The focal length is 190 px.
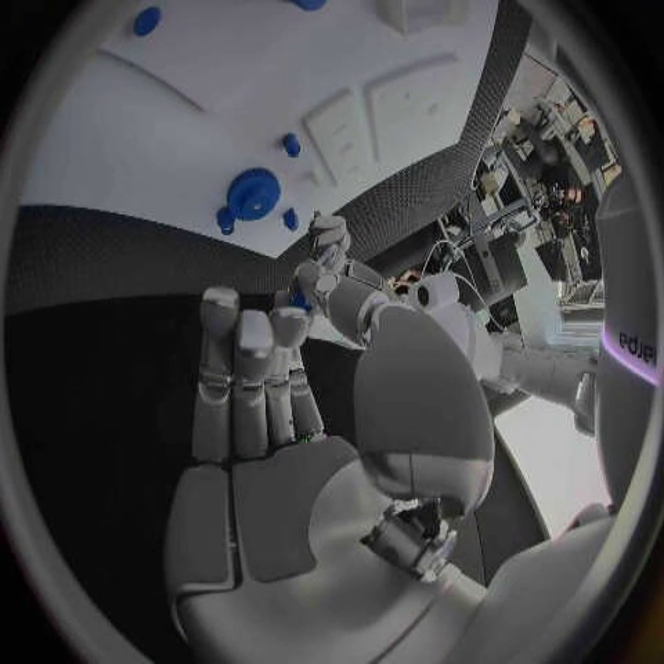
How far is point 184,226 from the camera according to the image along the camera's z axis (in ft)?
0.548

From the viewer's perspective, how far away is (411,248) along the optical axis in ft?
4.100

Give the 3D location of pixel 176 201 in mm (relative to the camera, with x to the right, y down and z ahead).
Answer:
(-151, -106, 135)

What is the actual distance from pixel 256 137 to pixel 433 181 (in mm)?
366

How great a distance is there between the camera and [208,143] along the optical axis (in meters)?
0.107

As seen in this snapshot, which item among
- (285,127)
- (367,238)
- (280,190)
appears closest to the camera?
(285,127)

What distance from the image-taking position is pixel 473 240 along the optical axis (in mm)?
884

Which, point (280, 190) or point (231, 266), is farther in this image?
point (231, 266)

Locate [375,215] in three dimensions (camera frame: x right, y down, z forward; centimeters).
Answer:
(10.9, -20.9, 37.6)

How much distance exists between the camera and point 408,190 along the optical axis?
0.322 m

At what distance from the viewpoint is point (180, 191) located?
12.9 cm

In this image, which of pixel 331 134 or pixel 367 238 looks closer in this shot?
pixel 331 134

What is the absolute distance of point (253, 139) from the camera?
0.418 feet

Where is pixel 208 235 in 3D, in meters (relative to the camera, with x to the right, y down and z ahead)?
(-0.158, -0.104, 0.209)

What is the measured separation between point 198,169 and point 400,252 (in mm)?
1387

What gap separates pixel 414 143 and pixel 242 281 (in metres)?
0.378

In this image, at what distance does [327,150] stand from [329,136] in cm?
1.7

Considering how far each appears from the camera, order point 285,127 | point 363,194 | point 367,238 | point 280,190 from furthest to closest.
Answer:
1. point 367,238
2. point 363,194
3. point 280,190
4. point 285,127

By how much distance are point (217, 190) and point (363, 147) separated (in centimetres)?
17.2

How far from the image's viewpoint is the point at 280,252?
0.346 metres

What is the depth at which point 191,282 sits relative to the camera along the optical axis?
276 millimetres

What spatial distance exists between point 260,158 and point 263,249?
165 mm

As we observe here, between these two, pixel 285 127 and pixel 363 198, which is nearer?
pixel 285 127
